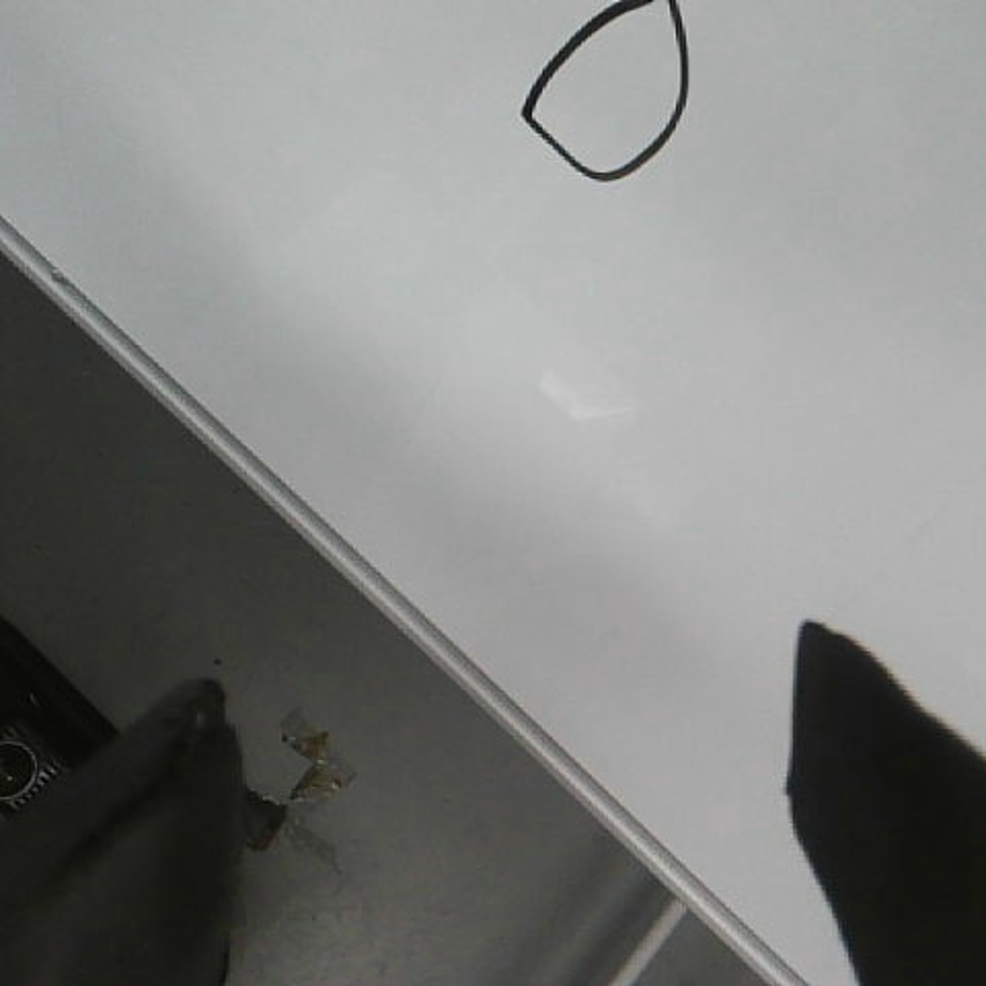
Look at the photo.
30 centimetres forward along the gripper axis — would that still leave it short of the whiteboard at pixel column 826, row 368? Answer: No.
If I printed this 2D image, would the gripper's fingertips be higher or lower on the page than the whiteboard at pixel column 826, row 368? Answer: Lower.
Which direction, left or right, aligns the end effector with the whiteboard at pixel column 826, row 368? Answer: right
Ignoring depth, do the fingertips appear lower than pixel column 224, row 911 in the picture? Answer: No.
